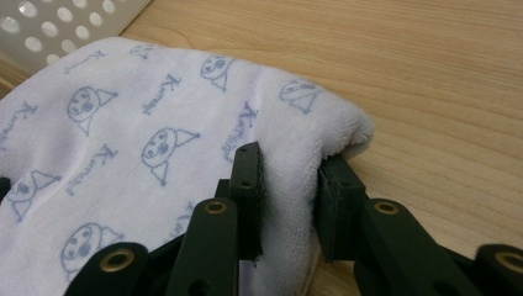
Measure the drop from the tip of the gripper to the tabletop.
The tips are 0.015 metres up.

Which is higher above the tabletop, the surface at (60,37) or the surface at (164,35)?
The surface at (60,37) is higher.

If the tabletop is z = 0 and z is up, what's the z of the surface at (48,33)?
Its height is 0.035 metres.

